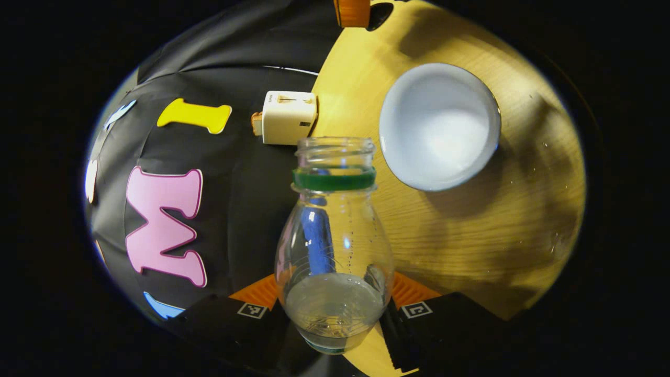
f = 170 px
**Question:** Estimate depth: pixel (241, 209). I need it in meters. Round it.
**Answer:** Depth: 0.42 meters.

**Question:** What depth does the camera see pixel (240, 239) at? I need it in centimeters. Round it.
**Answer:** 39 centimeters, roughly.

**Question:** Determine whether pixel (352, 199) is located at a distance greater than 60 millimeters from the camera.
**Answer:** Yes.

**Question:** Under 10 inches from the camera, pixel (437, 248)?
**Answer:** Yes.

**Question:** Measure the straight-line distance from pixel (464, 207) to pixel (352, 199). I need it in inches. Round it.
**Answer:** Just about 4 inches.

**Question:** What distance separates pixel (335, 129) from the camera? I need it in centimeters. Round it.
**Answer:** Looks like 35 centimeters.

